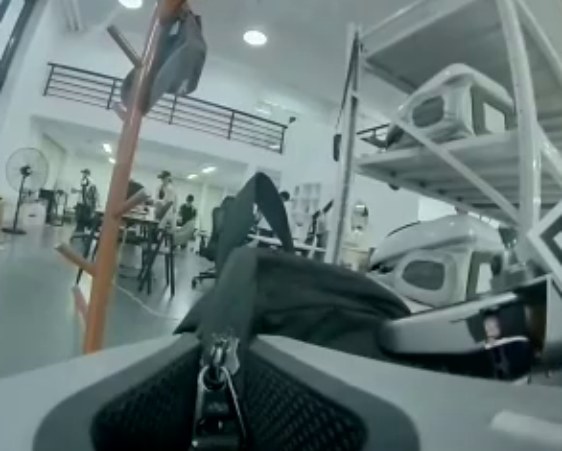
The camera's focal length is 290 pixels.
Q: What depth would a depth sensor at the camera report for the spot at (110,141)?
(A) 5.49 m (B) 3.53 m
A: A
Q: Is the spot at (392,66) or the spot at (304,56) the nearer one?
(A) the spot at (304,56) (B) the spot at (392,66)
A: B
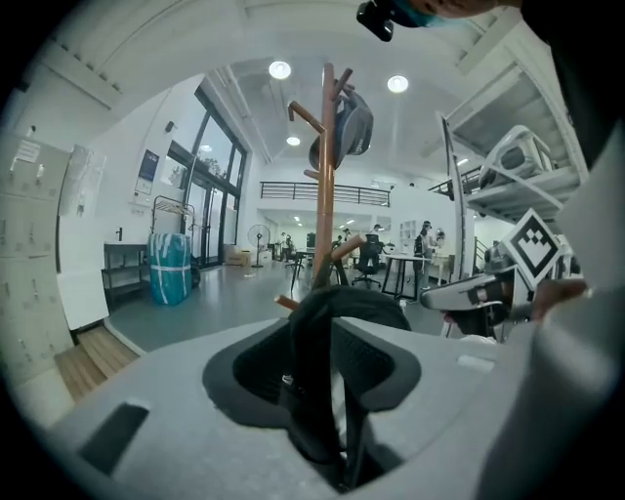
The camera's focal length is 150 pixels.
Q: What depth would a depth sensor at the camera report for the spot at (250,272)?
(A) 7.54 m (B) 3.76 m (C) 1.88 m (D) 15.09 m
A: B
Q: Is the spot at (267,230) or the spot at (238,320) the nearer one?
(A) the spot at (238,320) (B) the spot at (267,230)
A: A
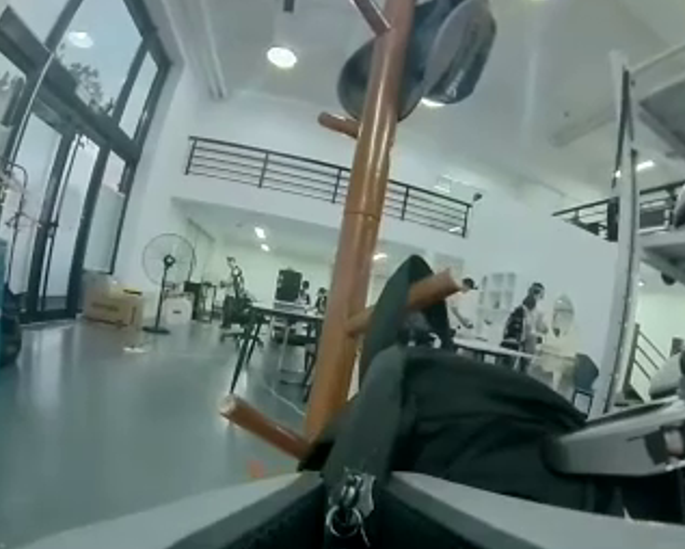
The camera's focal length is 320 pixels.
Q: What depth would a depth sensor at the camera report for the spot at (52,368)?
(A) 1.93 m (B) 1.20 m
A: A
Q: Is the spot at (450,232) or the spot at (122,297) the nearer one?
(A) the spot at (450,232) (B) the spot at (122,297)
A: B
